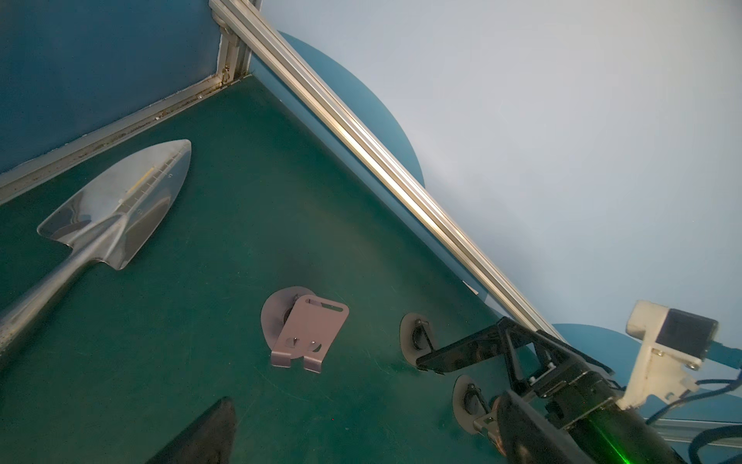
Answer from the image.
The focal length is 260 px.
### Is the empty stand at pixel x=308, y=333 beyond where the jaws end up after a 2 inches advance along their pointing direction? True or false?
true

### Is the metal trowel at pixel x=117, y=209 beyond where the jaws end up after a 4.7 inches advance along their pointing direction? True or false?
true

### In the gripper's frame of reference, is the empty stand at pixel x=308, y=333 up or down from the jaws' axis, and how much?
0.10 meters down

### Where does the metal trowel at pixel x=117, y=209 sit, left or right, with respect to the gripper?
left

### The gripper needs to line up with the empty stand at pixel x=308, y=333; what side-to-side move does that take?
0.06 meters left

